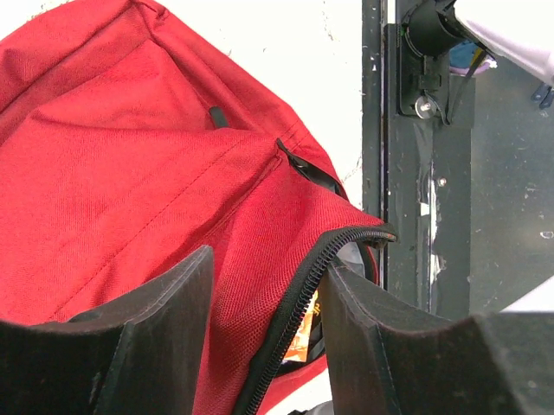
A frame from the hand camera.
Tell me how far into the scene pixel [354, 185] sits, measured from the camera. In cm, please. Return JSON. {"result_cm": 41.0}
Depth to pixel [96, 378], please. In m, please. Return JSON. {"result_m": 0.056}
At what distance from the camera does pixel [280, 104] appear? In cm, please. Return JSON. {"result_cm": 35.1}
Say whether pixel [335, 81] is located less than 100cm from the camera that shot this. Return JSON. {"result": true}
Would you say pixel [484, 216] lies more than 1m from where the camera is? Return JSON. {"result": false}
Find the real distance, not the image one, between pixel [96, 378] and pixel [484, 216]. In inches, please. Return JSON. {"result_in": 20.0}
